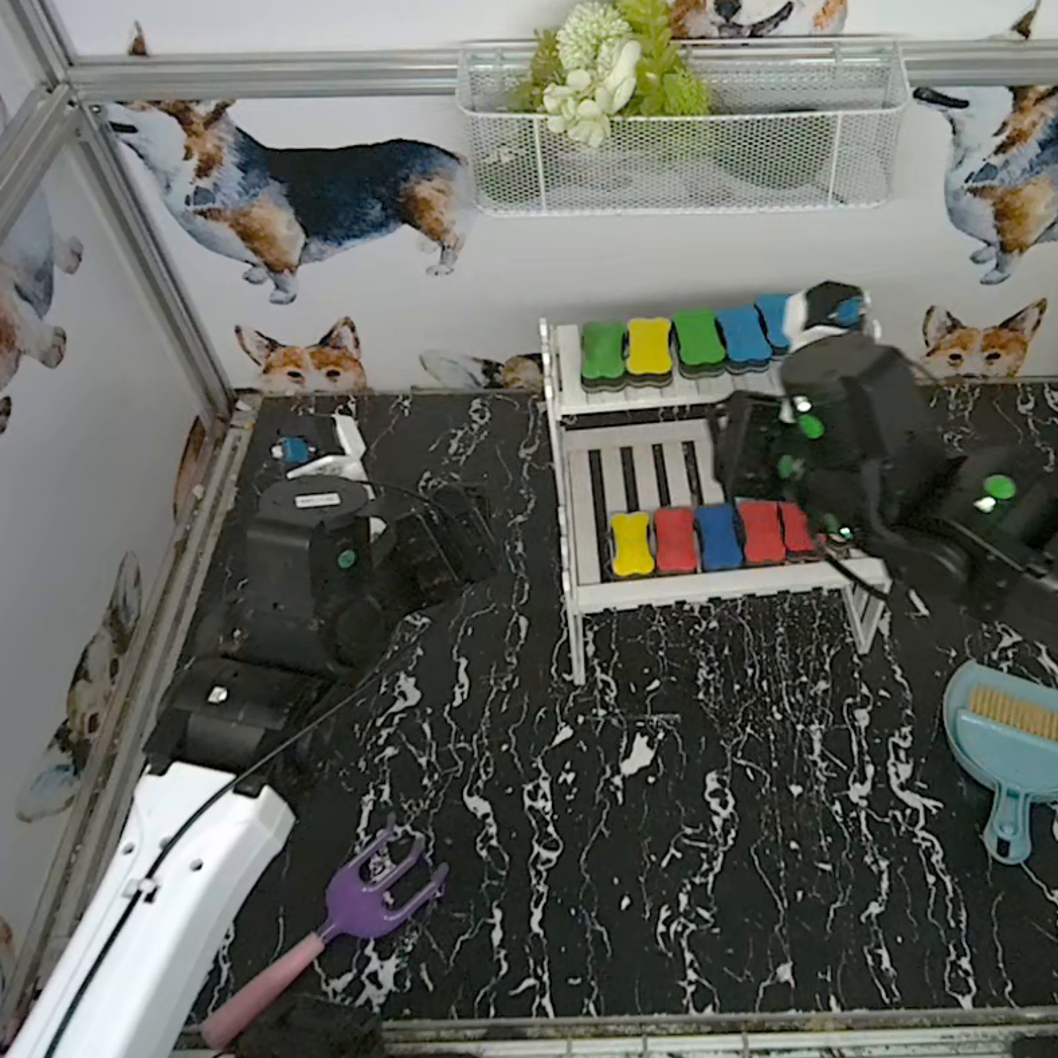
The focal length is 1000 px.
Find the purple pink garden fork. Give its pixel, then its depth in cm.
(360, 904), 85.2 cm
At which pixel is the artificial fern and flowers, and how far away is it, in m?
(602, 66), 0.805 m
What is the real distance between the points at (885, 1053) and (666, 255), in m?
0.801
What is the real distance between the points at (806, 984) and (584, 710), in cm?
30.9
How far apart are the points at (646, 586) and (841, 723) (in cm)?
24.0
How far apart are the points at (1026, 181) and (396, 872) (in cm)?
93.0
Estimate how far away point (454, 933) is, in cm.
83.6
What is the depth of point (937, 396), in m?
1.246
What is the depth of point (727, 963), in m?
0.822
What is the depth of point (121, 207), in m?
1.028
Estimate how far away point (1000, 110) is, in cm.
101.1
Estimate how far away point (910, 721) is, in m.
0.959
